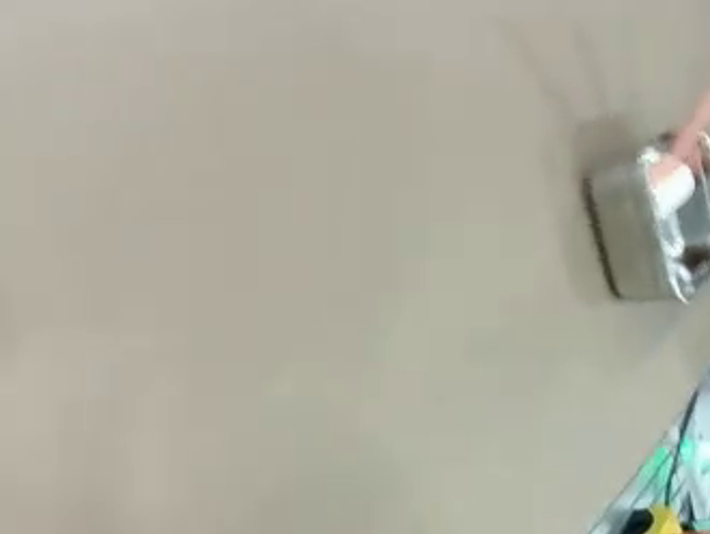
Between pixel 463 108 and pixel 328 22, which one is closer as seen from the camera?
pixel 328 22

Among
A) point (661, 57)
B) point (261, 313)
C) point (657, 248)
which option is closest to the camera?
point (261, 313)

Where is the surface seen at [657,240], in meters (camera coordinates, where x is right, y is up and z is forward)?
(0.219, 0.024, 0.543)

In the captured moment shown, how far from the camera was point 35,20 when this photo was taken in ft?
0.924

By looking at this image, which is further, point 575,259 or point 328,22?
point 575,259

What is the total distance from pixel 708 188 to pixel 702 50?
12.76 inches

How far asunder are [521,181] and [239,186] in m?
0.236

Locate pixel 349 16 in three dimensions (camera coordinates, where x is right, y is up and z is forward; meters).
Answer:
(-0.005, 0.138, 0.417)

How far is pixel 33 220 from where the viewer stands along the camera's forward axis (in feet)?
0.889

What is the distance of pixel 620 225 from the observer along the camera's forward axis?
563 millimetres

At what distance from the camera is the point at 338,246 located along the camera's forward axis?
0.381m

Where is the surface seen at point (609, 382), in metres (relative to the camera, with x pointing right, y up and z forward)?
(0.193, -0.085, 0.566)

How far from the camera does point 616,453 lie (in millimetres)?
557

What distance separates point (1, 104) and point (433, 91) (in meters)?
0.265

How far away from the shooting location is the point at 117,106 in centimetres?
30.4

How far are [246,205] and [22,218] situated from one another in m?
0.106

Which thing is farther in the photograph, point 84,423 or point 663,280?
point 663,280

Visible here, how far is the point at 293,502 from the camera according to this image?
333 mm

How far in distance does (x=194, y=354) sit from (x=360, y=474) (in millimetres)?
108

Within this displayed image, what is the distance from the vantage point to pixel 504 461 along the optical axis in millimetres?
452

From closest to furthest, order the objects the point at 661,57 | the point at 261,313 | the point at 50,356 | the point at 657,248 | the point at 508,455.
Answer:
the point at 50,356
the point at 261,313
the point at 508,455
the point at 657,248
the point at 661,57

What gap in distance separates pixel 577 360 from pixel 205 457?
31.7 cm

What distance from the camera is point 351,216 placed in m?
0.392
